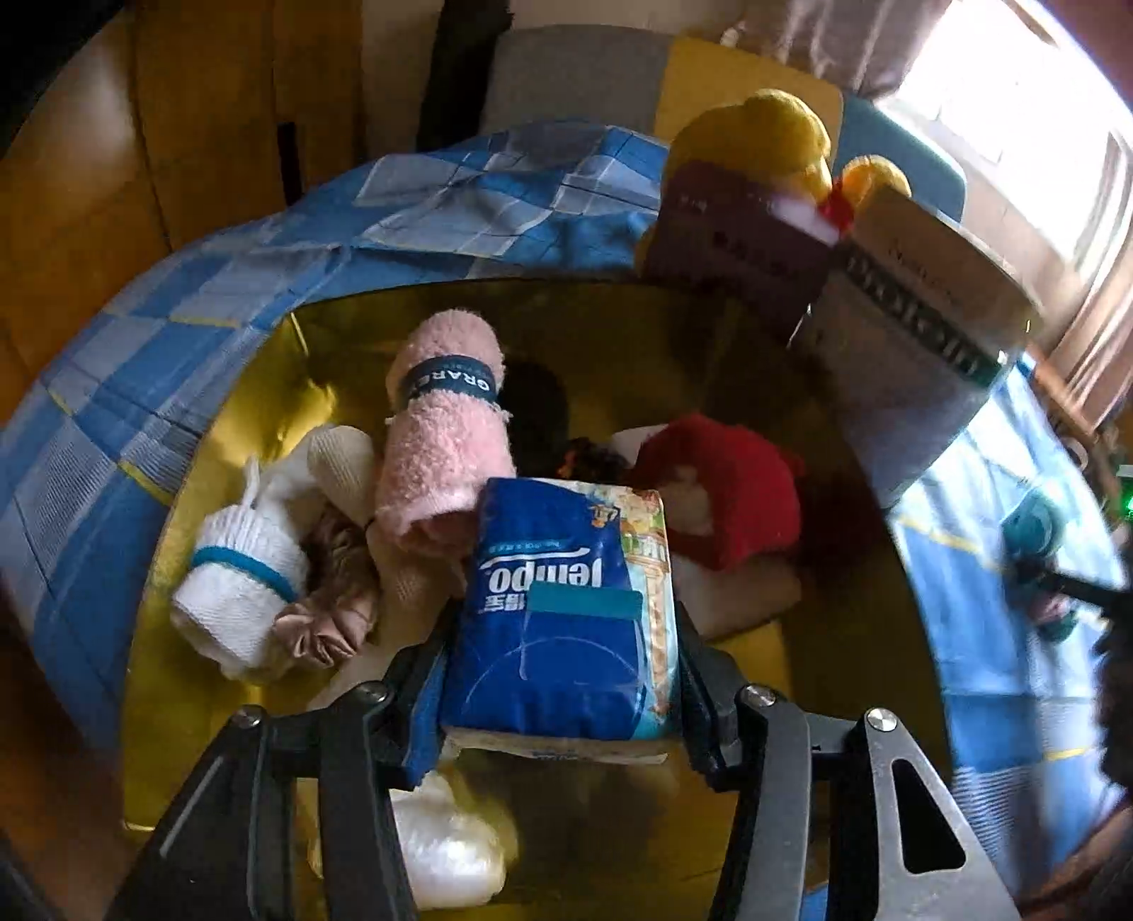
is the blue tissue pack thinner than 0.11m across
yes
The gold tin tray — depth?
0.114m
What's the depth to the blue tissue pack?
0.088m
